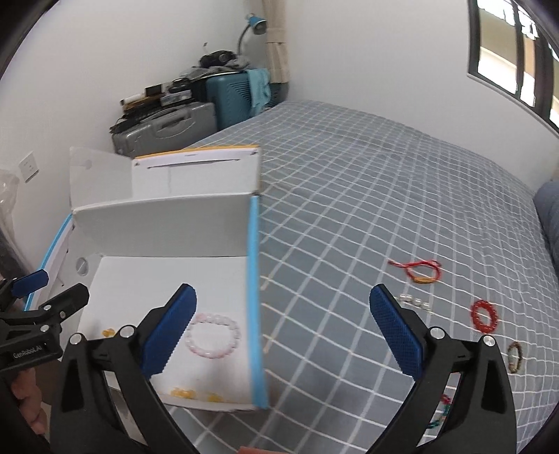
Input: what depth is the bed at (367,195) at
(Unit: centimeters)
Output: 50.3 cm
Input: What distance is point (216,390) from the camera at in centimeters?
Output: 18.8 cm
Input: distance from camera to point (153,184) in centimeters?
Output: 45.3 cm
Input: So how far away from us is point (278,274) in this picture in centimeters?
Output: 31.7 cm
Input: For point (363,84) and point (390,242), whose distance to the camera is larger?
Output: point (363,84)
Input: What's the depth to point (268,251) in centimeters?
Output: 35.1 cm
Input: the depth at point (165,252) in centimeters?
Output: 31.7 cm
